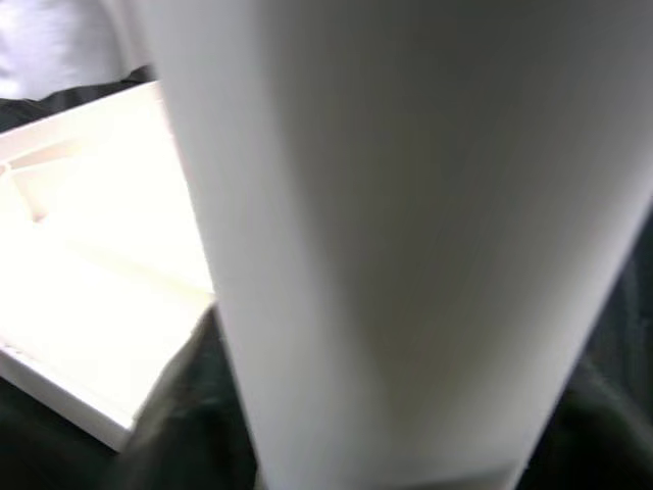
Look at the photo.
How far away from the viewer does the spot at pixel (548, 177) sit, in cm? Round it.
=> roughly 5 cm
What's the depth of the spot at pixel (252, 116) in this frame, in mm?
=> roughly 49 mm
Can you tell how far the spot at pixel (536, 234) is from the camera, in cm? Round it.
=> roughly 5 cm
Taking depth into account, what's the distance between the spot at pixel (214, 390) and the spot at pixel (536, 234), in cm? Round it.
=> roughly 5 cm
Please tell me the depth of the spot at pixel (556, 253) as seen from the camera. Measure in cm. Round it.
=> roughly 5 cm
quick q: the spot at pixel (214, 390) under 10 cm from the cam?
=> yes
